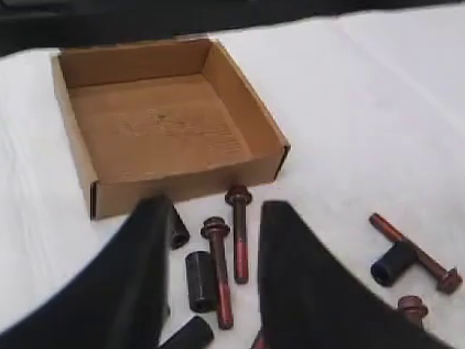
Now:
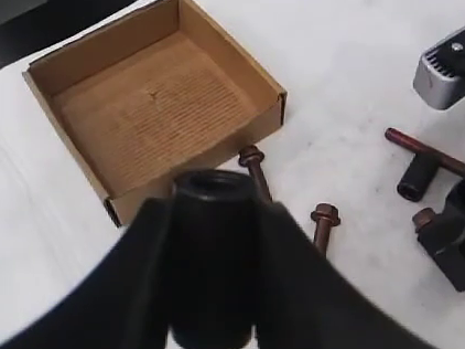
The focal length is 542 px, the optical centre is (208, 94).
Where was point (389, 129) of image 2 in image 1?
[375, 214]
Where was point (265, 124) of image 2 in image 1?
[259, 172]
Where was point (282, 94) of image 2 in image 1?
[286, 147]
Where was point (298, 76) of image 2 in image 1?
[299, 145]
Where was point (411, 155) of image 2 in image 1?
[390, 243]
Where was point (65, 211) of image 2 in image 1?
[45, 189]
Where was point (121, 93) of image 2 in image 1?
[132, 106]
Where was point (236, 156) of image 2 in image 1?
[224, 192]
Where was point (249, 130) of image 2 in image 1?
[244, 171]
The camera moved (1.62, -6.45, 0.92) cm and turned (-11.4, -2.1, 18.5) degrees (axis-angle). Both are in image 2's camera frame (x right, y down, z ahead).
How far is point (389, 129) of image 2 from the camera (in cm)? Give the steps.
In image 1: (375, 214)
Lens distortion: small
Without the rotation = (375, 214) rotated by (11.4, 2.1, -18.5) degrees = (407, 45)
Parallax in y = 45 - 129 = -84 px
Pixels from centre = 45 - 94 = -49 px
Depth = (focal length · move down - pixels from centre · move ahead) / parallax = (542 · (-6.45) - (-49) · 0.92) / (-84) = (-3495.9 - (-45.08)) / (-84) = -3450.82 / (-84) = 41.1 cm
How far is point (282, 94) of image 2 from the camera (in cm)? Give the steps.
In image 1: (286, 147)
Lens distortion: small
Without the rotation = (286, 147) rotated by (11.4, 2.1, -18.5) degrees = (302, 10)
Parallax in y = 10 - 94 = -84 px
Pixels from centre = 10 - 94 = -84 px
Depth = (focal length · move down - pixels from centre · move ahead) / parallax = (542 · (-6.45) - (-84) · 0.92) / (-84) = (-3495.9 - (-77.28)) / (-84) = -3418.62 / (-84) = 40.7 cm
